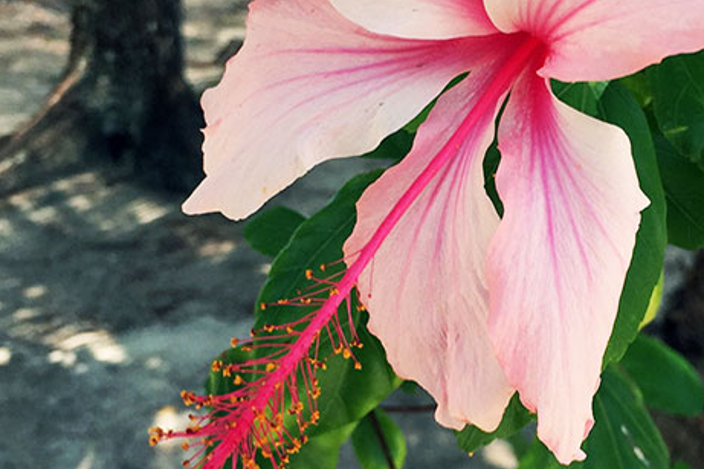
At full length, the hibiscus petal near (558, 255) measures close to 7 centimeters.
